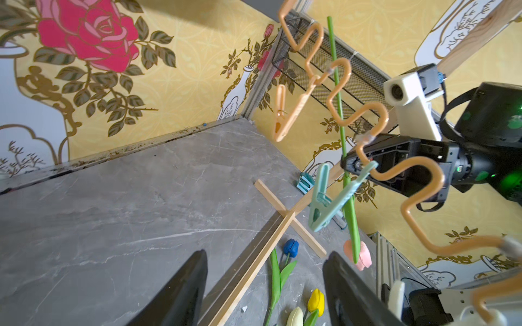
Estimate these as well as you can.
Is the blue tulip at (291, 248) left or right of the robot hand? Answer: right
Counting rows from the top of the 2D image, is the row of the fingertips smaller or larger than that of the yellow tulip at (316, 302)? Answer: smaller
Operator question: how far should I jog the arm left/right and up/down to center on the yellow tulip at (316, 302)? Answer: 11.6cm to the right, then 34.7cm down
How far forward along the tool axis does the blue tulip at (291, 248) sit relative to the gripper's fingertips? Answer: around 24.4cm
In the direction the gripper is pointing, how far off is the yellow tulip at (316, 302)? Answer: around 15.4cm
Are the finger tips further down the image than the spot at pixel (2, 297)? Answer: no
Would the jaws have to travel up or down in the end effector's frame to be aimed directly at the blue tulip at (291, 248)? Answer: down
